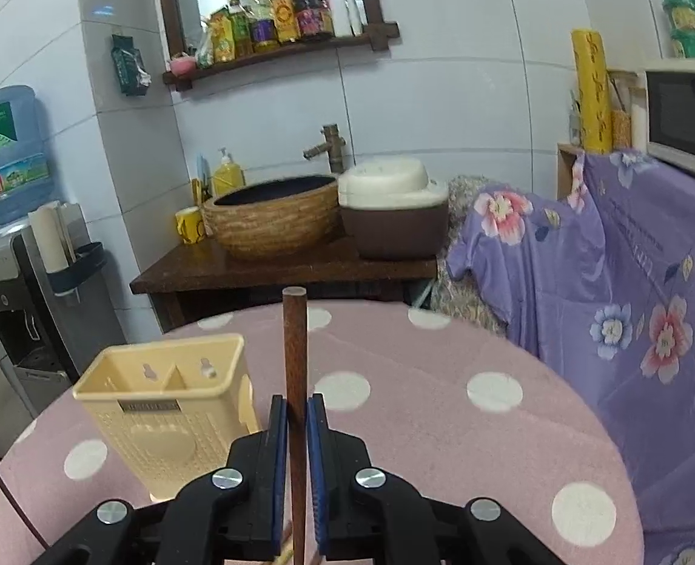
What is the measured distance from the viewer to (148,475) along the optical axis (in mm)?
278

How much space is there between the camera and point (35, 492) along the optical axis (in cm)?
28.1

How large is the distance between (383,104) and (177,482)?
112.0 cm

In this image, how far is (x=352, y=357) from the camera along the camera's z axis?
19.94 inches

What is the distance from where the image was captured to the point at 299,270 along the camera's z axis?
2.712ft

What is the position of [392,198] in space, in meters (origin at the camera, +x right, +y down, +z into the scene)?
(0.088, -0.163, 0.710)

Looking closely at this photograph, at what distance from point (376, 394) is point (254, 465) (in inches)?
14.46

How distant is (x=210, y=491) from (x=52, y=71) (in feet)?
3.973

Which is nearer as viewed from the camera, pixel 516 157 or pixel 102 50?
pixel 102 50

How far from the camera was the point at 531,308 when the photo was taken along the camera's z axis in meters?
0.702

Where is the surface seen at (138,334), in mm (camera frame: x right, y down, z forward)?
(-669, 162, 1057)

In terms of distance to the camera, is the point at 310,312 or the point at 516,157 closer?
the point at 310,312

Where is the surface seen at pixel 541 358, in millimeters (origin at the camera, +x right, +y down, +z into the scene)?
(405, 147, 683)

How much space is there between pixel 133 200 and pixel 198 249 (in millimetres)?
251

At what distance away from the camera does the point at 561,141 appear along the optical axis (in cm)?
104.0

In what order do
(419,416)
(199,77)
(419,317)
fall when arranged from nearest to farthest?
(419,416)
(419,317)
(199,77)

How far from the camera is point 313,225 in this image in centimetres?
87.5

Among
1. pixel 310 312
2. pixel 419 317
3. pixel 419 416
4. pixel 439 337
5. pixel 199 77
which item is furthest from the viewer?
pixel 199 77

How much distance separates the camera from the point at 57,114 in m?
0.750

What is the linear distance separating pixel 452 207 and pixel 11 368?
1411mm

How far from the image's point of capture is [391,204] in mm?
710

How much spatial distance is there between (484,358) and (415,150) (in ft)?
2.747

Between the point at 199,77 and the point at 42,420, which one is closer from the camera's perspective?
the point at 42,420
